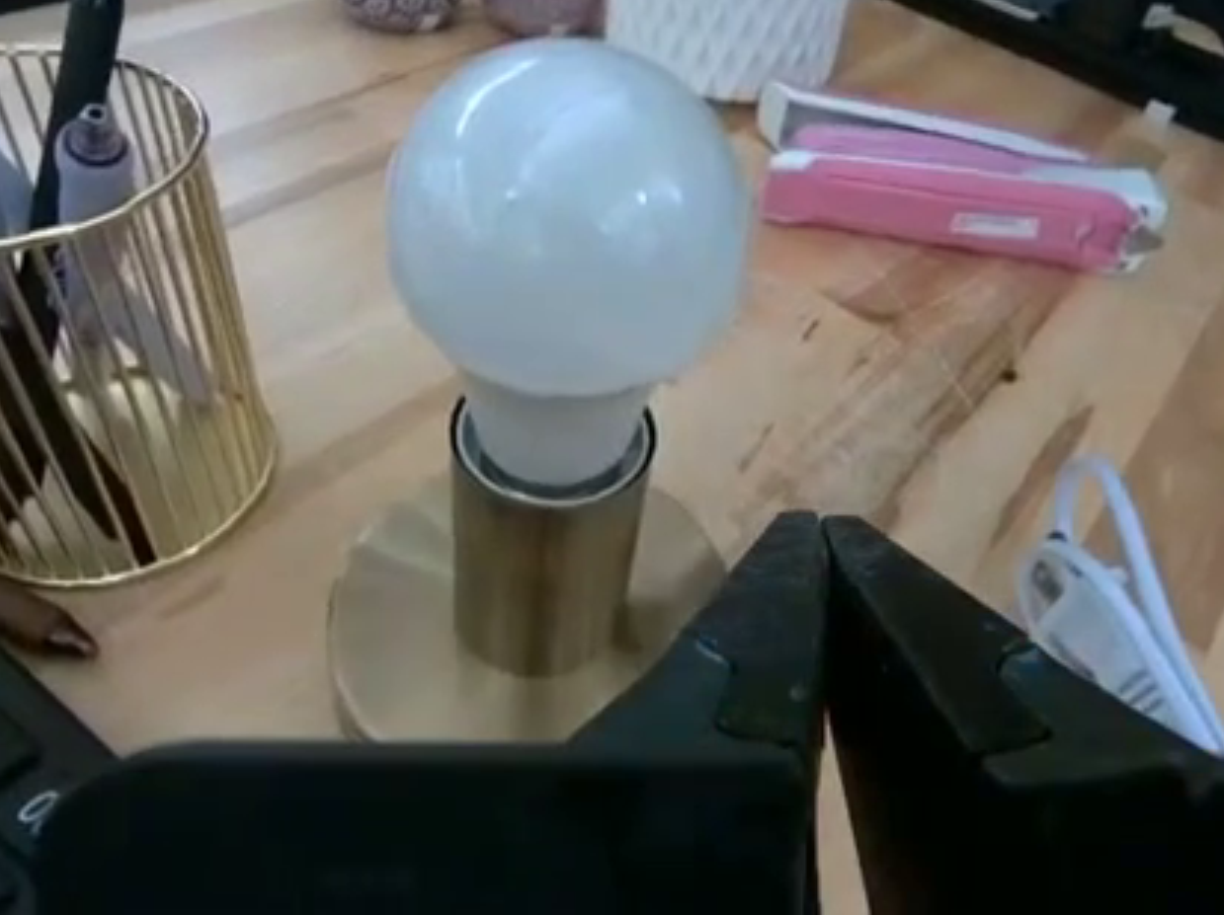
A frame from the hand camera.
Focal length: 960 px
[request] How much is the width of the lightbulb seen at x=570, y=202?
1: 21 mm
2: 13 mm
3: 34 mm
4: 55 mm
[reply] 4: 55 mm
